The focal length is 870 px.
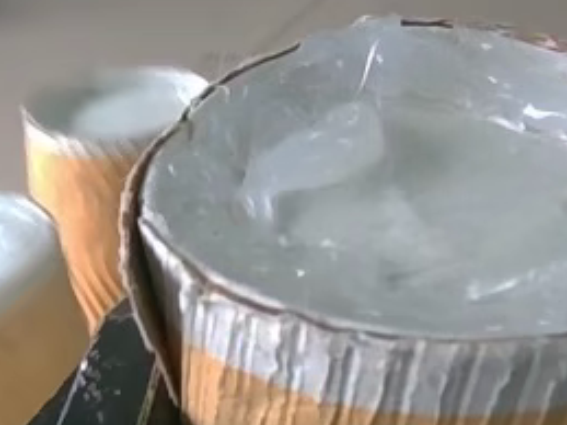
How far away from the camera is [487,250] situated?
6.9 cm

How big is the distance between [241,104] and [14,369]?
13.0 centimetres

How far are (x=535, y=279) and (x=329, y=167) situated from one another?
0.024 m

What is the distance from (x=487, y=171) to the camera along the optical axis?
8.1 cm

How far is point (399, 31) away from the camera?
94 mm

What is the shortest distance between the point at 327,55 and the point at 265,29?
0.516 metres

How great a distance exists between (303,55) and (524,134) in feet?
0.081

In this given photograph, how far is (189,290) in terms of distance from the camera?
0.211ft

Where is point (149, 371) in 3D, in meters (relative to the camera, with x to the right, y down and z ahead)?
(-0.011, 0.013, 0.073)

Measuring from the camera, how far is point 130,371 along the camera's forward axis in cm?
7.3

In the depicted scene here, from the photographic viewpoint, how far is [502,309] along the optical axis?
2.37 inches

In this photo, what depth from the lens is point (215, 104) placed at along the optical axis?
85mm

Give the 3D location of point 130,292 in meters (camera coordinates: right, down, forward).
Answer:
(-0.012, 0.007, 0.071)

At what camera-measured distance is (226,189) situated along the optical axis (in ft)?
0.245

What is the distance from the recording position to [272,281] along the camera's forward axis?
0.064 metres

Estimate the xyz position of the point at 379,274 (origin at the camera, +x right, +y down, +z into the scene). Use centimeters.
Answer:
(0.7, 0.5, 6.5)
